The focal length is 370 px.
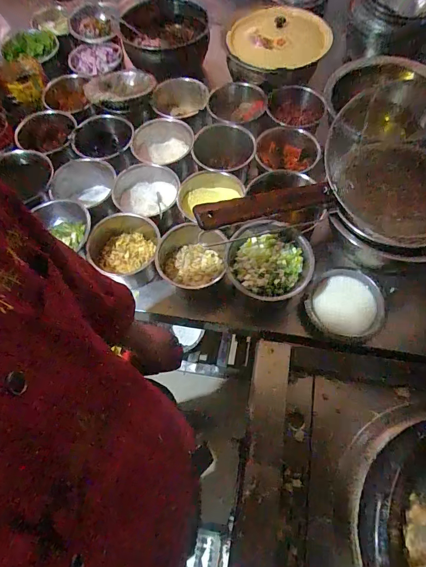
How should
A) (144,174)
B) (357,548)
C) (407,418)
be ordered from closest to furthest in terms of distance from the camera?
1. (357,548)
2. (407,418)
3. (144,174)

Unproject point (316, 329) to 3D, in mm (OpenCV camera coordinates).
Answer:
(212, 95, 758)

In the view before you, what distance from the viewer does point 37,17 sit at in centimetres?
121.0

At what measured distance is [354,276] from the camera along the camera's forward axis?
2.536ft

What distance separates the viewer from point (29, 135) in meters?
0.976

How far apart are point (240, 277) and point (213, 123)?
18.98 inches

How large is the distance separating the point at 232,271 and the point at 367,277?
289 millimetres

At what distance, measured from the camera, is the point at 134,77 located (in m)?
1.017

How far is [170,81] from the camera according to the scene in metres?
0.963

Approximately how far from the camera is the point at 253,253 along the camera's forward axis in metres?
0.733

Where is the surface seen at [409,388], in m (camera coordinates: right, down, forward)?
(0.388, 0.208, 0.728)

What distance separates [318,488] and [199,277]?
472mm

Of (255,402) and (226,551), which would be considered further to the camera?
(255,402)

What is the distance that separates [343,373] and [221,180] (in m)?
0.498

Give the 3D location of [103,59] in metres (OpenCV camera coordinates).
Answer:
(-0.320, -0.654, 1.077)

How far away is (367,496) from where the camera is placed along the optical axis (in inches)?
25.82

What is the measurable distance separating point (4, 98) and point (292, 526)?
122.8 cm

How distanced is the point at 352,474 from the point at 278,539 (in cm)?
17.8

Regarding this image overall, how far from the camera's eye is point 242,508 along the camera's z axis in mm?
705

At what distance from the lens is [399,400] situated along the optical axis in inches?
28.51

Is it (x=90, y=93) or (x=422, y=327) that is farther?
(x=90, y=93)

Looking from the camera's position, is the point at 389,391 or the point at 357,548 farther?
the point at 389,391

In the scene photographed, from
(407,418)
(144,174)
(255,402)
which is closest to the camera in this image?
(407,418)
